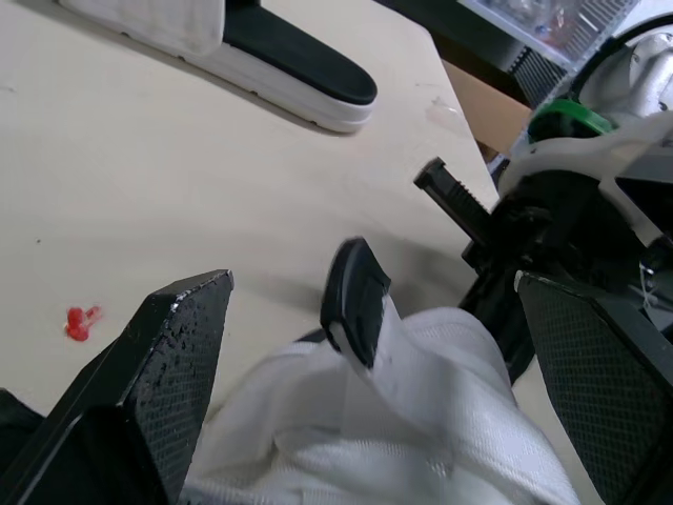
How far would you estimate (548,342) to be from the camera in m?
0.090

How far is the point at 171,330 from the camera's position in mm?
70

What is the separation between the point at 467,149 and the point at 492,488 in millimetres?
367

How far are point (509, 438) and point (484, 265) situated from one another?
0.360ft

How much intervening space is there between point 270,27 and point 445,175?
0.698 feet

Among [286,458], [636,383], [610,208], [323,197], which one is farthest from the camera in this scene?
[323,197]

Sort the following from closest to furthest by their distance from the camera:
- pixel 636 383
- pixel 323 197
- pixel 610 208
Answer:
pixel 636 383 → pixel 610 208 → pixel 323 197

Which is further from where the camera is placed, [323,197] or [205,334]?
[323,197]

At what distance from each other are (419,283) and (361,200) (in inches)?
2.73

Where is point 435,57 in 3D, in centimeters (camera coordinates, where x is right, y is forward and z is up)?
(13.5, 56.8, 27.1)

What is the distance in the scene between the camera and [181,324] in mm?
73

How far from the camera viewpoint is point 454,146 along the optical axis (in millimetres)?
399

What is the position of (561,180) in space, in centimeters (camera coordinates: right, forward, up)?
(8.8, 16.2, 2.9)

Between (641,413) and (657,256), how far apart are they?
12.1cm

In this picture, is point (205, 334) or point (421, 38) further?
point (421, 38)

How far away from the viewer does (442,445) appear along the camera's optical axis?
0.089 metres

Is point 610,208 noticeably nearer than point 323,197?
Yes

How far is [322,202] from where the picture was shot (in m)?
0.254

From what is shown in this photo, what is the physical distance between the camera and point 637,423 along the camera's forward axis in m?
0.063

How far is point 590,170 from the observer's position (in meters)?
0.152

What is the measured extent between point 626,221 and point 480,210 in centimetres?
5.4

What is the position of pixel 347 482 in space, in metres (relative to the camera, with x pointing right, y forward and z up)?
(0.002, 0.087, -0.049)

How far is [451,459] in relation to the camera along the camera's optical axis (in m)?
0.088
